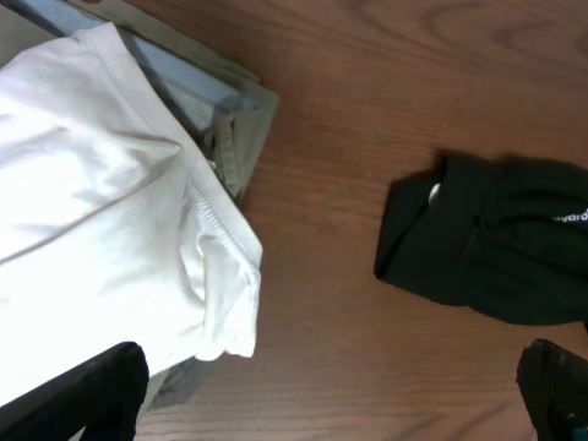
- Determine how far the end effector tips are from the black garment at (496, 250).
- 39 centimeters from the fingertips.
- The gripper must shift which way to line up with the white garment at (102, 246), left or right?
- That's left.
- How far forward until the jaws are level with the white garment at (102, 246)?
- Still 12 centimeters.
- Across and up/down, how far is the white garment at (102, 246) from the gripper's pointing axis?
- You'd move 13 centimeters left and 4 centimeters down.
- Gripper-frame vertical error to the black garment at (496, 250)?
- You'd move 15 centimeters down.
